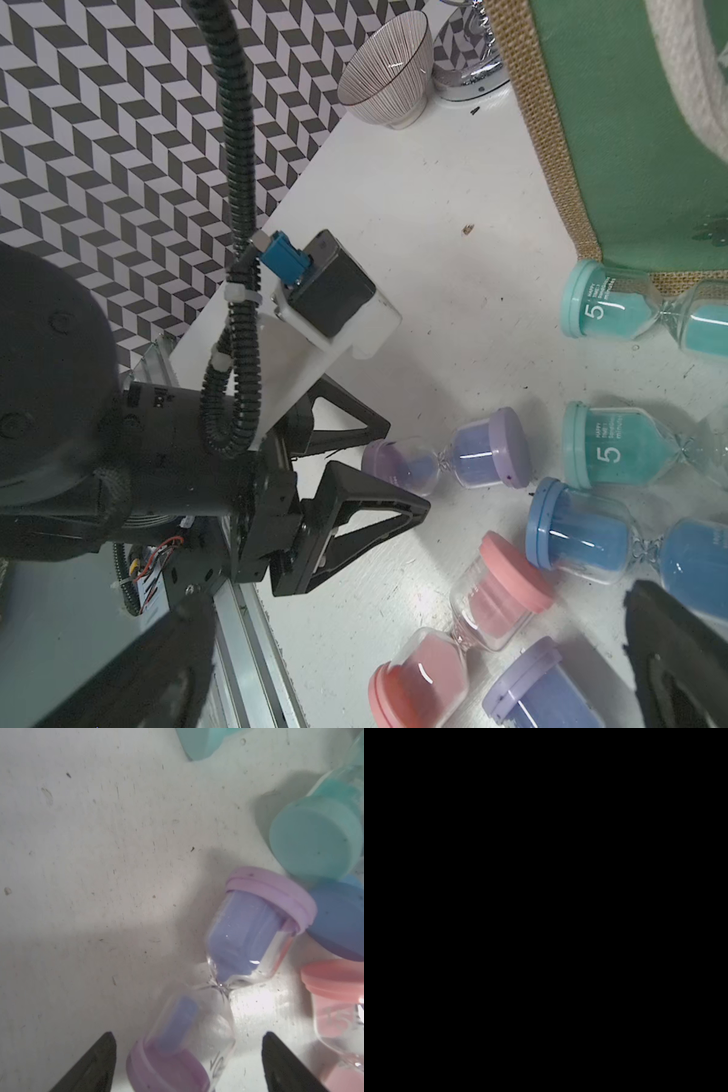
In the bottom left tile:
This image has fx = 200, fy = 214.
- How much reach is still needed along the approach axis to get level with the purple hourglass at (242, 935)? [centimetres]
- 1.8 cm
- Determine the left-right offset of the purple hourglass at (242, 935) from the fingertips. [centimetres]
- 3.2 cm to the right
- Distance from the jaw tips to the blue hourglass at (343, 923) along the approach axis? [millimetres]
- 36 mm
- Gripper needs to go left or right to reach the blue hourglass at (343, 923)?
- Right
